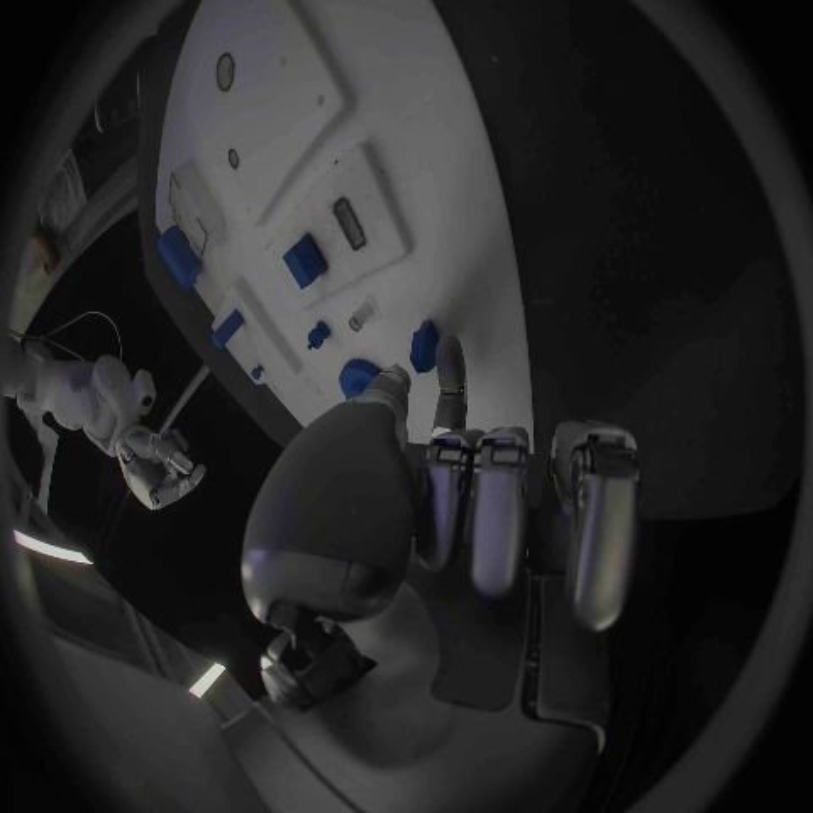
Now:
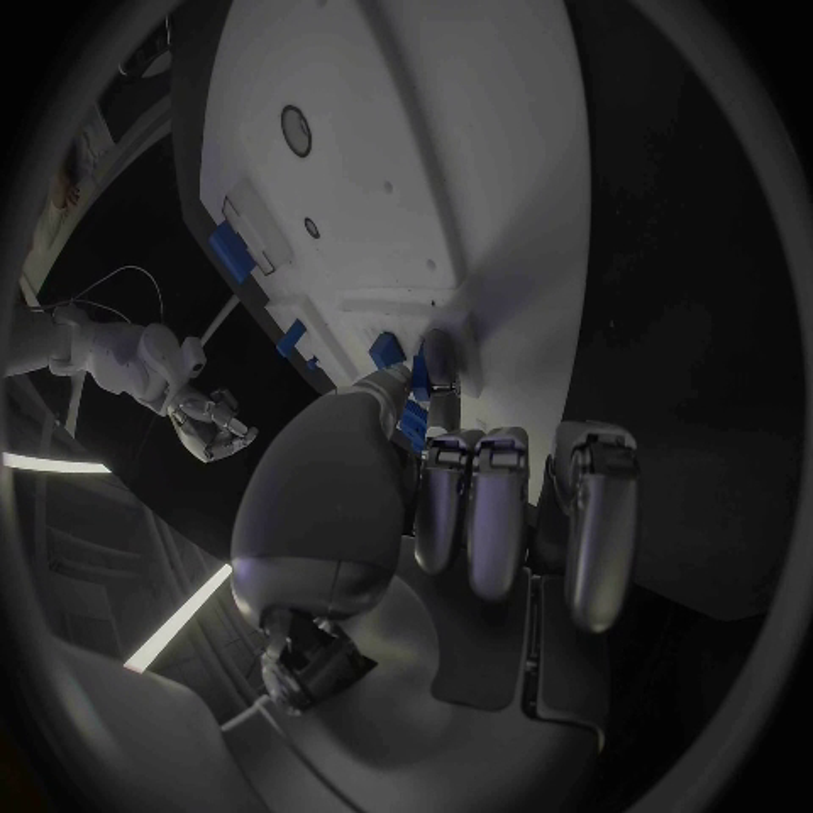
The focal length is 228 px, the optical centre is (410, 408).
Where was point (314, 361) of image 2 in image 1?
[258, 372]
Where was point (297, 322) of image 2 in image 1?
[234, 314]
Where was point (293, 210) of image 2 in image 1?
[220, 154]
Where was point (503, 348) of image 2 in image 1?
[412, 162]
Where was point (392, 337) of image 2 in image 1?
[306, 236]
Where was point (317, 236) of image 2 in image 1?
[238, 164]
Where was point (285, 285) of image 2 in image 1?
[224, 280]
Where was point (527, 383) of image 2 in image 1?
[453, 194]
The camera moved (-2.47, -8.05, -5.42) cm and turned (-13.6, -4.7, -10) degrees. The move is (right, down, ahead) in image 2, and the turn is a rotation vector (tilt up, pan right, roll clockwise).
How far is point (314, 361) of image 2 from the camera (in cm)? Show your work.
In image 1: (258, 372)
Lens distortion: too large to triangulate
Depth ~ 30.6 cm
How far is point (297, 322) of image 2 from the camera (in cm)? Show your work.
In image 1: (234, 314)
Lens distortion: too large to triangulate
Depth ~ 23.4 cm
